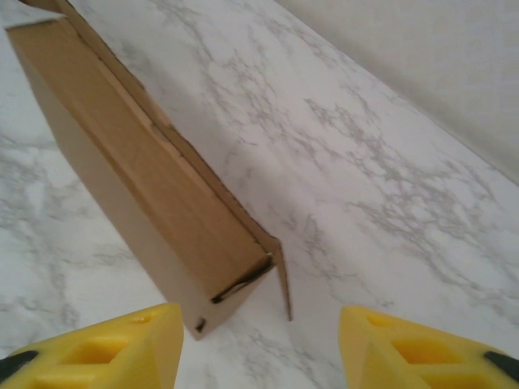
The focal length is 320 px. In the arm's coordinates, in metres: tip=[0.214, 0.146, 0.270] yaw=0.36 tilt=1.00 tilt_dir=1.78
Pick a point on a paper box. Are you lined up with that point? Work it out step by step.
Paper box: at (139, 170)
Where the gripper would land if it went straight down: (199, 370)
Gap right in the picture ≈ -0.066 m
Gap up in the picture ≈ 0.112 m
Picture right, in the arm's axes = (cos(yaw), sin(yaw)) = (cos(0.36), sin(0.36)) = (0.936, 0.352)
Picture up, in the arm's axes = (-sin(yaw), cos(yaw)) = (-0.352, 0.936)
Move = gap right × picture right + gap up × picture up = -0.066 × (0.936, 0.352) + 0.112 × (-0.352, 0.936) = (-0.101, 0.082) m
Target = tip + move = (0.214, 0.146) + (-0.101, 0.082) = (0.113, 0.228) m
Distance to move = √((-0.101)² + 0.082²) = 0.130 m
Lined up (within 0.02 m)? 0.130 ≥ 0.02, so no
